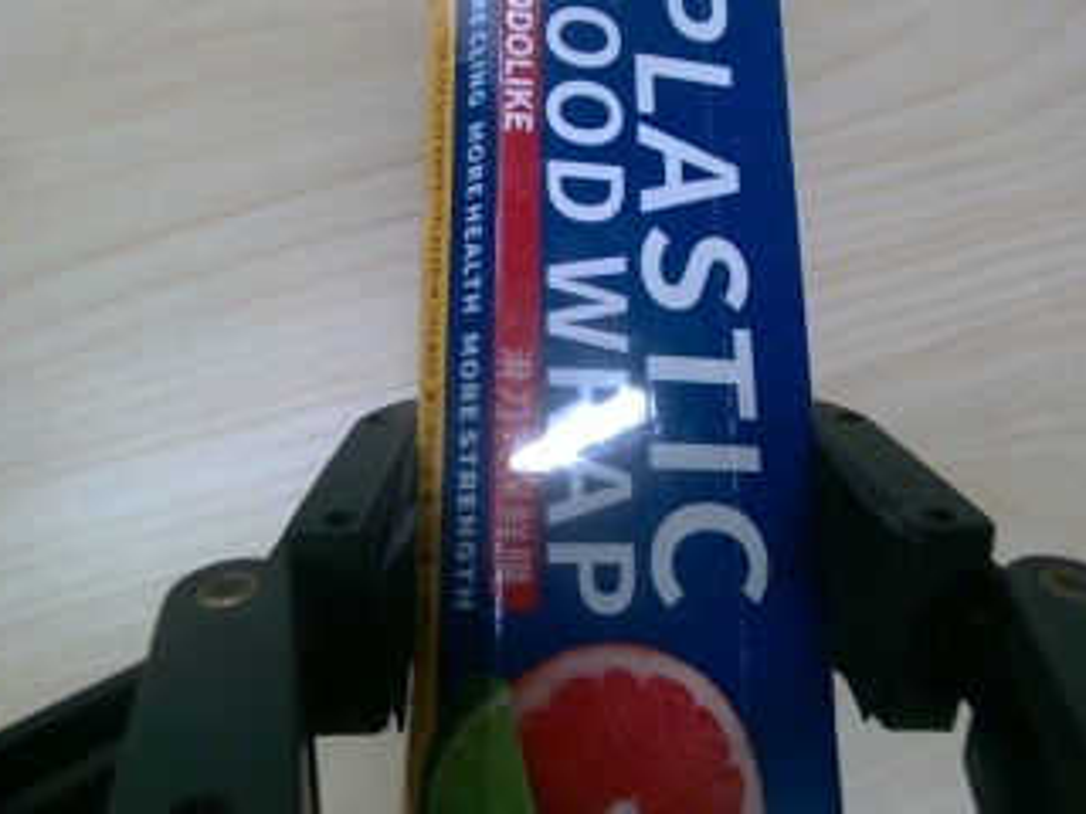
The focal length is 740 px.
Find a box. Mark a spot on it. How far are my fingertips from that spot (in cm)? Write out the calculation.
Where the fingertips would meet: pixel (599, 456), depth ≈ 11.4 cm
Box: pixel (622, 676), depth ≈ 7.8 cm
Ahead = object depth - fingertip depth = 7.8 - 11.4 = -3.6 cm
Right of the fingertips ≈ 0.0 cm
Down from the fingertips ≈ 2.1 cm
Distance = √(ahead² + right² + down²) = √((-3.6)² + 0.0² + 2.1²) = 4.2 cm
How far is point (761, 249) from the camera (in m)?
0.096
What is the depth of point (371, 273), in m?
0.175
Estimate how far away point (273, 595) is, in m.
0.067
